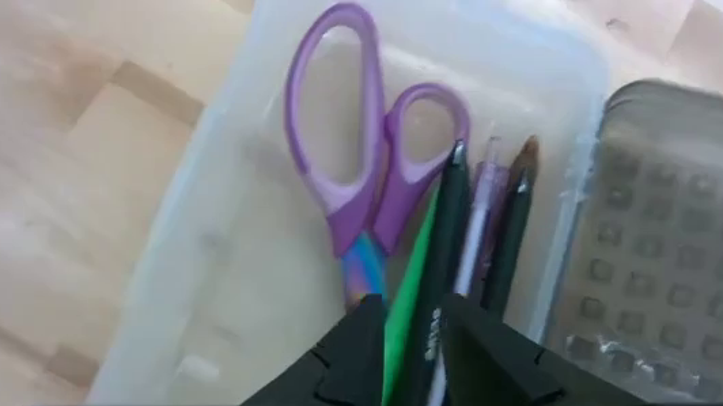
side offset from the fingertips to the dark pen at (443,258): 13 millimetres right.
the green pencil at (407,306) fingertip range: 52 millimetres.
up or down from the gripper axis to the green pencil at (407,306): Down.
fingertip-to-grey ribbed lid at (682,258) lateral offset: 121 millimetres right.
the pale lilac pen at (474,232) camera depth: 174 millimetres.
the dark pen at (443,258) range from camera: 164 millimetres.
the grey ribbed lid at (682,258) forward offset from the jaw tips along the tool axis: 80 millimetres.
